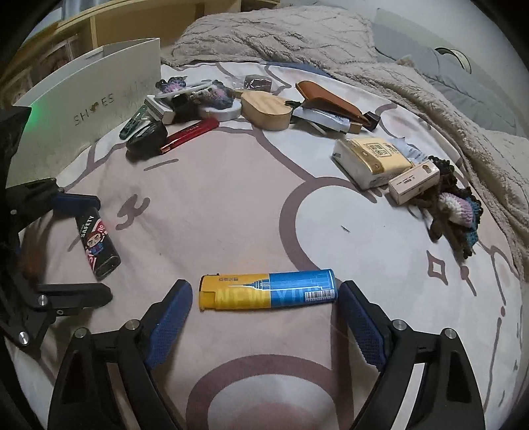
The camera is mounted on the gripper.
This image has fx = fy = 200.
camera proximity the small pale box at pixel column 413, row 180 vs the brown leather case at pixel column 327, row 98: the small pale box
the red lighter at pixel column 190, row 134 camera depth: 20.1 cm
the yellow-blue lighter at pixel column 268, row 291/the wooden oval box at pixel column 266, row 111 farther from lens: the wooden oval box
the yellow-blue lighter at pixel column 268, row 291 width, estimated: 2.0 cm
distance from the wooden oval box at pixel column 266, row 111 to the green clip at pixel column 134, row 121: 17.1 cm
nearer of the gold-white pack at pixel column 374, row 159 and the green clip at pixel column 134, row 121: the gold-white pack
